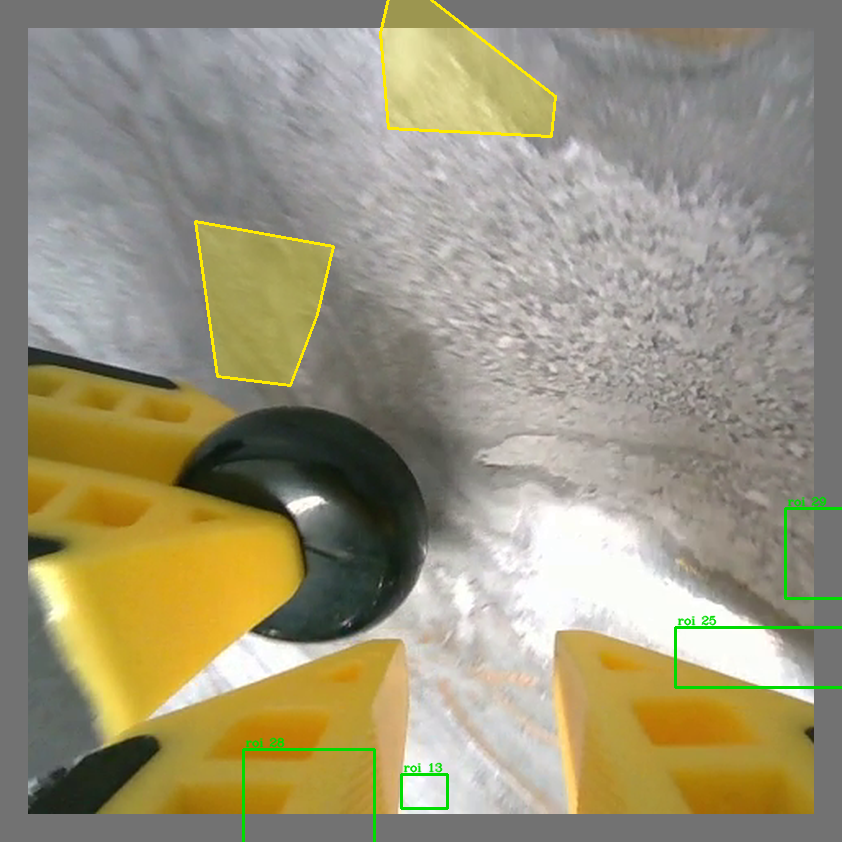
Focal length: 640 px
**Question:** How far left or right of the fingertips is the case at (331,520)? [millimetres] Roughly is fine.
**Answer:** Left: 25 millimetres.

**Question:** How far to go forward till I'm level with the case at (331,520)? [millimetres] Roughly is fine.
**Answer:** 24 millimetres.

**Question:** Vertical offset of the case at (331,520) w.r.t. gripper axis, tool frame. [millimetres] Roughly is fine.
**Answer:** Up: 9 millimetres.

